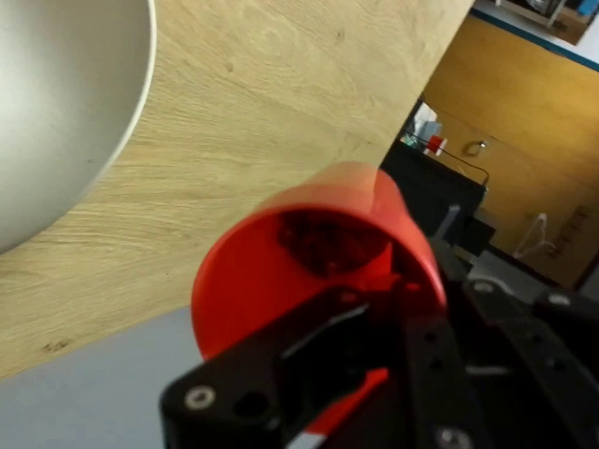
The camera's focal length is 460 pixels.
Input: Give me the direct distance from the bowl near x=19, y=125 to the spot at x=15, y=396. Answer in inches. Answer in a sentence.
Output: The spot at x=15, y=396 lies at a distance from the bowl near x=19, y=125 of about 8.6 inches.
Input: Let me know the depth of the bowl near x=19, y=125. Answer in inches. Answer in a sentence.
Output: Measured from the camera, the bowl near x=19, y=125 is 8.2 inches away.
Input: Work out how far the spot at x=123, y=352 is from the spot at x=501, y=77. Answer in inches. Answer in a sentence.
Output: The spot at x=123, y=352 and the spot at x=501, y=77 sit about 128.9 inches from each other.
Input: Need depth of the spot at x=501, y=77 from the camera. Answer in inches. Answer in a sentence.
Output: The distance from the camera to the spot at x=501, y=77 is 121.0 inches.
